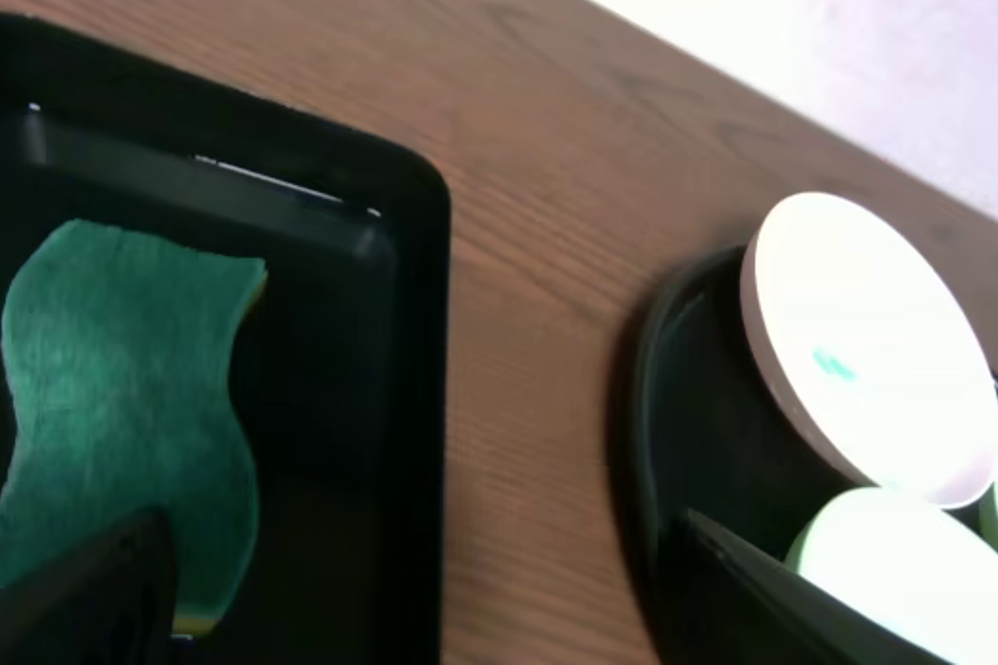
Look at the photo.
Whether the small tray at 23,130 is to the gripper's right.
nope
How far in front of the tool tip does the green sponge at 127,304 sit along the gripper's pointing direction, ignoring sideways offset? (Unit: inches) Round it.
4
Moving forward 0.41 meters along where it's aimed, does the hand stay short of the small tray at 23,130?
nope
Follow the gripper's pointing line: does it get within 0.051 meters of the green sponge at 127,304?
nope
